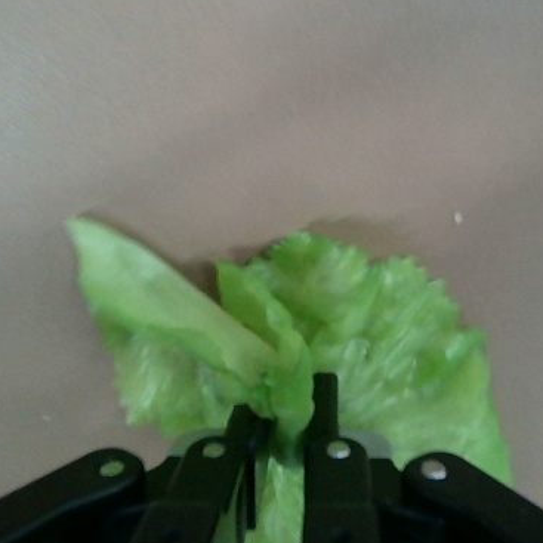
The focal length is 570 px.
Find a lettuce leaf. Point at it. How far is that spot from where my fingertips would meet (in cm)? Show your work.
Where the fingertips would meet: at (292, 409), depth ~ 16.4 cm
Lettuce leaf: at (308, 308), depth ~ 15.4 cm
Ahead = object depth - fingertip depth = 15.4 - 16.4 = -1.0 cm
Right of the fingertips ~ 0.5 cm
Down from the fingertips ~ -3.1 cm
Total distance = sqrt(ahead**2 + right**2 + down**2) = sqrt((-1.0)**2 + 0.5**2 + (-3.1)**2) = 3.3 cm
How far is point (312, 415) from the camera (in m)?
0.14
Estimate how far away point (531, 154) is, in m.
0.16
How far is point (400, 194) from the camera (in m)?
0.16
